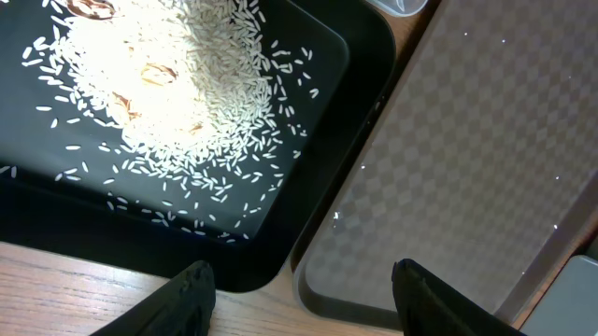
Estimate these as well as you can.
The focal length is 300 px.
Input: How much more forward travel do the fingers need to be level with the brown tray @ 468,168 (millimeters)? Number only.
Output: 174
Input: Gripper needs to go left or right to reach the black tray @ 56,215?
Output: left
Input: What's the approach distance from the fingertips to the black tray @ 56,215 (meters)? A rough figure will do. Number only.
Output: 0.07
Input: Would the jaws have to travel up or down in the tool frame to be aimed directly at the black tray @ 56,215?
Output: down
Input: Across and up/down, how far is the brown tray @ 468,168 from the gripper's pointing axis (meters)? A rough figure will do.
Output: right 0.15, down 0.05
